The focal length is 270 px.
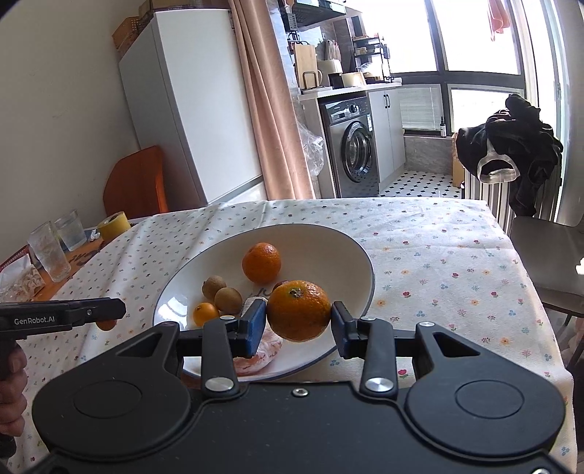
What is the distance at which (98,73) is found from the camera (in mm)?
910

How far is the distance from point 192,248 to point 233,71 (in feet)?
3.202

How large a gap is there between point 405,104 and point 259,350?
279.9 centimetres

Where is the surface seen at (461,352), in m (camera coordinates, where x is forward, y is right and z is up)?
(0.068, 0.050, -0.034)

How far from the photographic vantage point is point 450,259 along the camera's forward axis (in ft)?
0.845

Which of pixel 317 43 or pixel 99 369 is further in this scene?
pixel 317 43

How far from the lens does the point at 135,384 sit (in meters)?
0.050

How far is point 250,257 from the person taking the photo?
276 millimetres

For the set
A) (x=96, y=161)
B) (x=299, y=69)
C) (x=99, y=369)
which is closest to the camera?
(x=99, y=369)

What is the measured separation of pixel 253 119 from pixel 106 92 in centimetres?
84.1

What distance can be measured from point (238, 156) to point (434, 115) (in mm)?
2080

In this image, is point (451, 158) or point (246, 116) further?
point (451, 158)

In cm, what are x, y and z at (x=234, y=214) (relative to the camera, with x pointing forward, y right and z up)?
(47.6, -11.6, 4.6)

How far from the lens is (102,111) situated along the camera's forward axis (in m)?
1.005

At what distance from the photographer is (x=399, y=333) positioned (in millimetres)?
90

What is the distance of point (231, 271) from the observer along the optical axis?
30.2 cm

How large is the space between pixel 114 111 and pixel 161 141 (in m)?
0.428

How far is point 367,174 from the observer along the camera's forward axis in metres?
1.951

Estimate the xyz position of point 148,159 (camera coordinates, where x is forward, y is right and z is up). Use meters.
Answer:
(1.057, -0.688, 0.365)

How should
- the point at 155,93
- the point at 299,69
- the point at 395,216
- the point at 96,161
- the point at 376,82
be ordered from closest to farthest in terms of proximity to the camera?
the point at 395,216, the point at 155,93, the point at 96,161, the point at 299,69, the point at 376,82

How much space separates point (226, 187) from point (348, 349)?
43.55 inches

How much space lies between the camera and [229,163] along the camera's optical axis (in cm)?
109.9

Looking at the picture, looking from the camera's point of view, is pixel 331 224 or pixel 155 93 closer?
pixel 331 224
